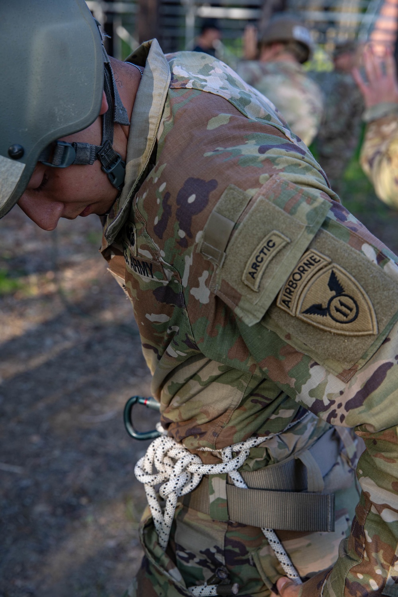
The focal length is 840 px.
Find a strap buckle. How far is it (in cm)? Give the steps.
Position in the image: (116, 172)
Edges: (116, 153), (118, 190)
Size in the image = √((118 - 116)² + (190 - 153)²) = 37 px
True size ≈ 3.8 cm
Distance = focal length · true size / size in the image = 840 · 3.8 / 37 = 86.3 cm
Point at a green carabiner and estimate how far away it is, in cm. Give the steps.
Position in the image: (128, 417)
Edges: (139, 396), (140, 439)
Size in the image = √((140 - 139)² + (439 - 396)²) = 43 px
True size ≈ 5.7 cm
Distance = focal length · true size / size in the image = 840 · 5.7 / 43 = 111.3 cm
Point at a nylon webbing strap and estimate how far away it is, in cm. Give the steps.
Position in the image: (282, 492)
Edges: (186, 505), (334, 463)
Size in the image = √((334 - 186)² + (505 - 463)²) = 154 px
True size ≈ 18.0 cm
Distance = focal length · true size / size in the image = 840 · 18.0 / 154 = 98.2 cm
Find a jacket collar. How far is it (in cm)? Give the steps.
Position in the image: (141, 131)
Edges: (103, 249), (157, 41)
Size in the image = √((157 - 103)² + (249 - 41)²) = 215 px
True size ≈ 22.5 cm
Distance = focal length · true size / size in the image = 840 · 22.5 / 215 = 87.9 cm
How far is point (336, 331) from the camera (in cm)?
77.9
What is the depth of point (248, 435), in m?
0.950
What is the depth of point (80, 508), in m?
1.597
